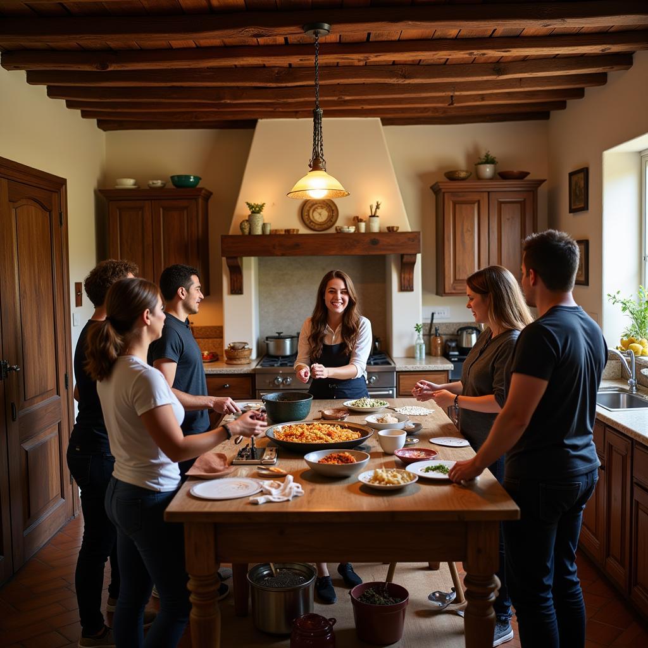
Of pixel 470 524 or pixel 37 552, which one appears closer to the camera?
pixel 470 524

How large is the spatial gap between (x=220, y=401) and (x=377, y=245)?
286 centimetres

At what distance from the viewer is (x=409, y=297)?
5.59 meters

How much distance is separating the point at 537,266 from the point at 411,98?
10.8 ft

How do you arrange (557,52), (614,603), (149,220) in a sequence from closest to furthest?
(614,603)
(557,52)
(149,220)

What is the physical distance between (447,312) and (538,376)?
155 inches

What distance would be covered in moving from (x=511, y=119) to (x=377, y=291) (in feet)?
6.34

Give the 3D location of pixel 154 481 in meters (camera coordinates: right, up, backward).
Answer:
(-0.56, -0.52, -2.13)

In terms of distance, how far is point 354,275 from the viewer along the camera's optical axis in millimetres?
6035

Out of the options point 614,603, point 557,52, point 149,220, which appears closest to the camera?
point 614,603

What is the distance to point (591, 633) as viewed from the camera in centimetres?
299

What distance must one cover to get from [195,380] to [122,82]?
2.39 meters

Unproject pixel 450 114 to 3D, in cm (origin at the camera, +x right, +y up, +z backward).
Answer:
(107, 178, -544)

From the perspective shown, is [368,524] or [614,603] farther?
[614,603]

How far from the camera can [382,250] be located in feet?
17.5

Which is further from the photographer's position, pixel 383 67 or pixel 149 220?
pixel 149 220

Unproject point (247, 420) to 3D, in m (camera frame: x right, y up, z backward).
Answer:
(-0.27, -0.34, -2.25)

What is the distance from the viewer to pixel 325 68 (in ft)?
14.3

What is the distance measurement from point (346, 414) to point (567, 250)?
1.32 meters

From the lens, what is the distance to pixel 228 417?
9.79 ft

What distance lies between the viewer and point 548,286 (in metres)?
2.19

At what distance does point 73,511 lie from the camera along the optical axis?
15.2 ft

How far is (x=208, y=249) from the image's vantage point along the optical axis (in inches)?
229
